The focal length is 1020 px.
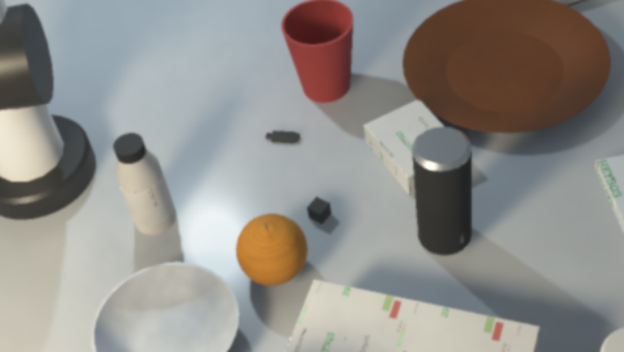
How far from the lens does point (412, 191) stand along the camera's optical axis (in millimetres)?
1049

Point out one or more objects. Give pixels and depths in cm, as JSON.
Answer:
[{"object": "can", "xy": [443, 189], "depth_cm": 91.7}, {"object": "bottle", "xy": [143, 185], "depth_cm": 100.2}, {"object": "cup", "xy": [323, 61], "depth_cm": 109.6}]

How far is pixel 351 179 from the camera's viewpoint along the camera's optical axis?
1.076 metres

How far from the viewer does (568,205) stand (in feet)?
3.343

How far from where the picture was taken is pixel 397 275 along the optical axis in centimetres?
98.8

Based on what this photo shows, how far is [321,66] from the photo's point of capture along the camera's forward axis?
3.619ft

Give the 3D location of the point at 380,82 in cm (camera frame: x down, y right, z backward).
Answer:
(-10.7, 7.9, -116.7)

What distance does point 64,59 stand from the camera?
4.135 ft

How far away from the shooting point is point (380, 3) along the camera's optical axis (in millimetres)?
1259

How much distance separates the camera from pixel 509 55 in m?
1.164
